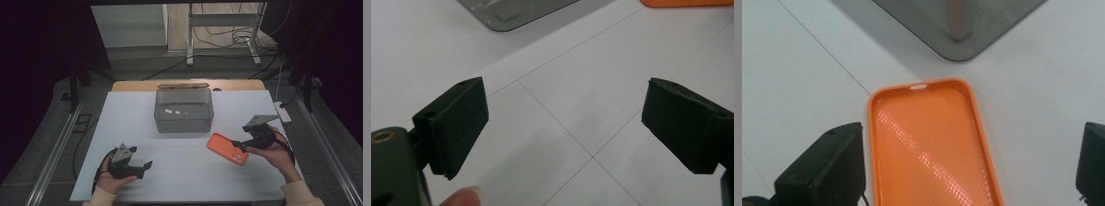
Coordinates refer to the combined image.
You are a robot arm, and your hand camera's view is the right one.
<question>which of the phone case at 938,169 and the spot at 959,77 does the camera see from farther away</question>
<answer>the spot at 959,77</answer>
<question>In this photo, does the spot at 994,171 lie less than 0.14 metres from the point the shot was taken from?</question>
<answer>no</answer>
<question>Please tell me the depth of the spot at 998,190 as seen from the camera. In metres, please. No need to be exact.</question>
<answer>0.18 metres</answer>
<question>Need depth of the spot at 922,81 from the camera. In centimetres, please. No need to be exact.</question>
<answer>24 centimetres</answer>
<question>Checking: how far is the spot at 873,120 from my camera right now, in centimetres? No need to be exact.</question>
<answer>22 centimetres</answer>
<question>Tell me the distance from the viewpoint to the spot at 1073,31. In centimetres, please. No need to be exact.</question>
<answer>25 centimetres</answer>
